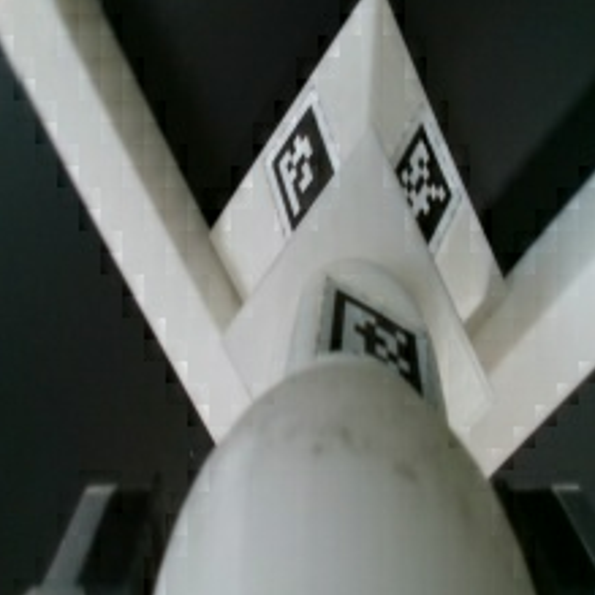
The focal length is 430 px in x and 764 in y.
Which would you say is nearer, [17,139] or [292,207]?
[292,207]

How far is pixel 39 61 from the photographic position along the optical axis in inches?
5.85

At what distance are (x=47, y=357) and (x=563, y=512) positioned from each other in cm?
21.4

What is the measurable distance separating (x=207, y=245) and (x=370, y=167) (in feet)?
0.285

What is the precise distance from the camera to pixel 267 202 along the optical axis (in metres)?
0.172

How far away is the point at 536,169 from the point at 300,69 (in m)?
0.095

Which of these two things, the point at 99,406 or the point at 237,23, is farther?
the point at 99,406

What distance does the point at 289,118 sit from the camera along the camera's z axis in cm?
16.8

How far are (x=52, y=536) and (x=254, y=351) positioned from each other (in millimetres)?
169

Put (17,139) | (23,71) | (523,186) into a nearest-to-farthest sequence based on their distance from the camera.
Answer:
(23,71) → (523,186) → (17,139)

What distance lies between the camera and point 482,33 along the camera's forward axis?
161mm

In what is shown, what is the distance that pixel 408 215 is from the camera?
0.375 ft

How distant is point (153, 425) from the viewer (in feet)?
0.692

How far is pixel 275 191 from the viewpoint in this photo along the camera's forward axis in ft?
0.553

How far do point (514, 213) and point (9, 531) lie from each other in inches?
10.54

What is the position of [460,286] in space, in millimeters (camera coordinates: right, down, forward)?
(62, -2, 164)

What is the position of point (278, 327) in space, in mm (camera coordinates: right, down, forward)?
(-6, 5, 126)

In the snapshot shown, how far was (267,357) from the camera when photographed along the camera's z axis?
0.420 feet

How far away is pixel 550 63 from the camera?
160mm

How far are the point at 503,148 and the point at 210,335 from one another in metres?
0.121

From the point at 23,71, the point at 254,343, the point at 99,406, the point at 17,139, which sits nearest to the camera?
the point at 254,343

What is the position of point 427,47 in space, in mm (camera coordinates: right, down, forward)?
(50, -54, 164)

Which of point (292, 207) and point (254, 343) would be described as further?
point (292, 207)
